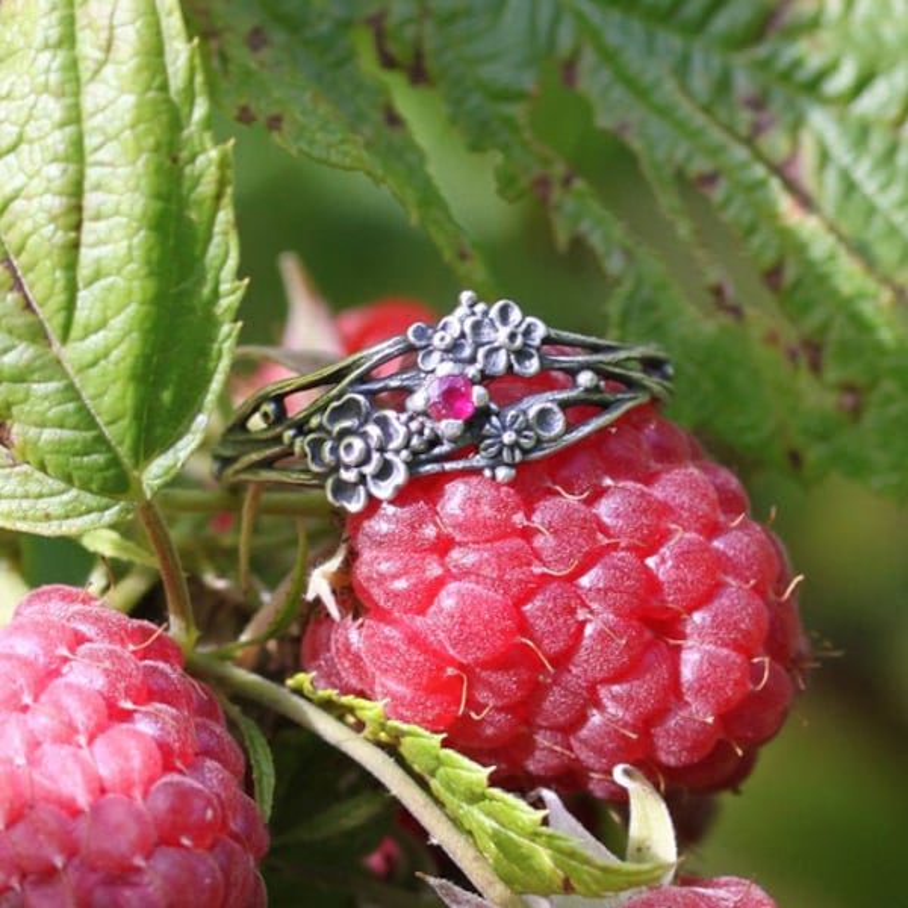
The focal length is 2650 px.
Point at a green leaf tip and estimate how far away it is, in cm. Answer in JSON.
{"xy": [497, 810], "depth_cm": 11.0}
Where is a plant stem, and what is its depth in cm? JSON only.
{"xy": [370, 763], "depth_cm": 11.4}
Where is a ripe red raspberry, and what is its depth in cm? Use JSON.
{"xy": [575, 615], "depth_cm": 11.7}
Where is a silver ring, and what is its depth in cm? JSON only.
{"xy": [436, 404], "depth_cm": 11.8}
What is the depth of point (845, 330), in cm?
15.4
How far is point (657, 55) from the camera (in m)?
0.157
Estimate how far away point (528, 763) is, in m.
0.119
